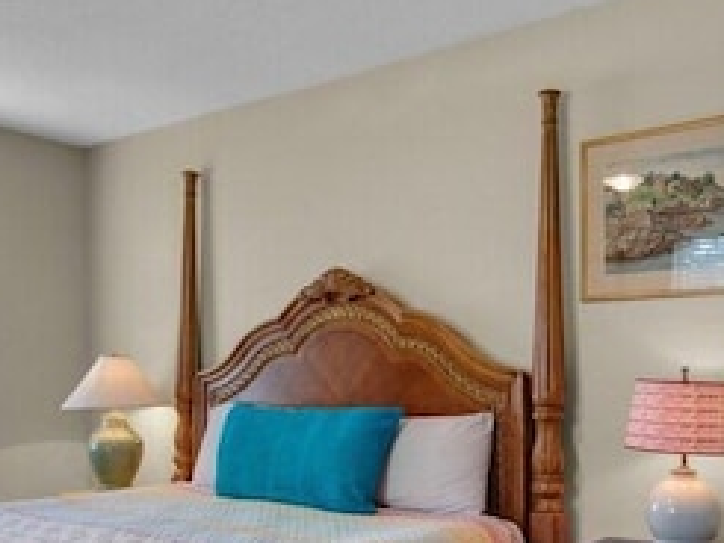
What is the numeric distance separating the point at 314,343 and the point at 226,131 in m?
1.21

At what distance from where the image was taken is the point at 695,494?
8.18ft

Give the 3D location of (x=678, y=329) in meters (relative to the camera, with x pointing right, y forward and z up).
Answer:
(1.04, 2.83, -0.19)

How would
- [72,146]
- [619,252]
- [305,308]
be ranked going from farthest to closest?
[72,146]
[305,308]
[619,252]

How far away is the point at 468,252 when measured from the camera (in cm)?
341

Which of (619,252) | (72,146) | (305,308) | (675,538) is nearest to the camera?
(675,538)

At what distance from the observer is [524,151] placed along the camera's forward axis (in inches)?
130

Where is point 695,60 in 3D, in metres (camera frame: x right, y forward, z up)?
(1.09, 2.93, 0.67)

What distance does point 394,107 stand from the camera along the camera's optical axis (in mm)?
3705

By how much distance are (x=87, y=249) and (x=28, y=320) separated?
20.9 inches

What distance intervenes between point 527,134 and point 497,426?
3.52ft

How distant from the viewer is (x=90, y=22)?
336 cm

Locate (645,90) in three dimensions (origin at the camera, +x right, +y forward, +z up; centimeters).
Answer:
(96, 303, 59)

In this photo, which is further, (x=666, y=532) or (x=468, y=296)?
(x=468, y=296)

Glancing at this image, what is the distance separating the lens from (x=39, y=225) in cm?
484

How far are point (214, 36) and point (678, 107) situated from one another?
5.56 ft

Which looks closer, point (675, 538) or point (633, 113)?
point (675, 538)

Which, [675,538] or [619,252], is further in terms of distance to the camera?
[619,252]

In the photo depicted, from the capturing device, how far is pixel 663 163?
2.94 meters

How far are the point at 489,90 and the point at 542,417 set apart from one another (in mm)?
1265

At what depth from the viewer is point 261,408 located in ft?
11.7

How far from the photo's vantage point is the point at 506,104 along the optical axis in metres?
3.37

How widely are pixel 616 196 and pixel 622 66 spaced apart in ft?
1.44
